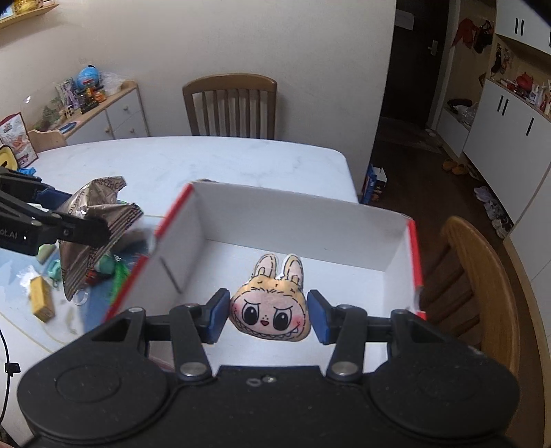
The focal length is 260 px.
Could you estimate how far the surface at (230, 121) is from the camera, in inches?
It's 47.8 inches away.
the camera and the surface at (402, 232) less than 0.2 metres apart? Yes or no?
no
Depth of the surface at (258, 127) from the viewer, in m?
Looks like 1.198 metres.
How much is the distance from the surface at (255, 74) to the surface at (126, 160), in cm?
~75.3 centimetres
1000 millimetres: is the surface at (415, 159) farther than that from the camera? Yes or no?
yes
